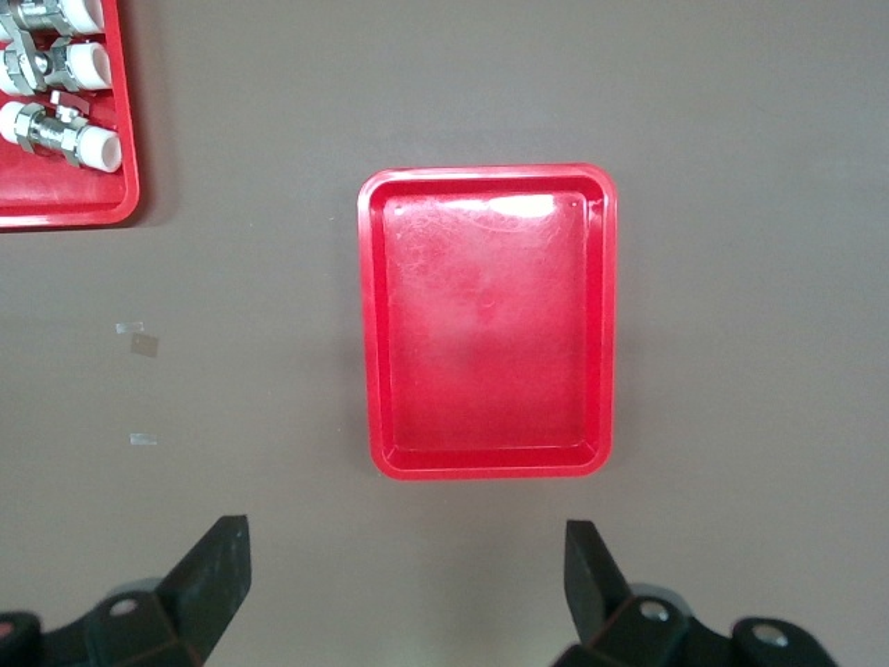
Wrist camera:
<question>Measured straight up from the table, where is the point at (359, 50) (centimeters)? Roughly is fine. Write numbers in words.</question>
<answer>zero centimetres</answer>
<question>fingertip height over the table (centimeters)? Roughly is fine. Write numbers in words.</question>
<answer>forty-four centimetres</answer>
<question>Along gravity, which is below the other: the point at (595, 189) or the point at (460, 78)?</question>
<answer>the point at (460, 78)</answer>
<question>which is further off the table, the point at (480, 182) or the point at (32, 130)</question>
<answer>the point at (32, 130)</answer>
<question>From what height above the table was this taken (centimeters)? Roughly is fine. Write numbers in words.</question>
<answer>fifty-nine centimetres</answer>
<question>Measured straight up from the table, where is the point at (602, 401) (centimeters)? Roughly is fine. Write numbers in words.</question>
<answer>two centimetres</answer>
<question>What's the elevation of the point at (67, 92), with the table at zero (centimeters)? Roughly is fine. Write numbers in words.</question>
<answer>four centimetres</answer>
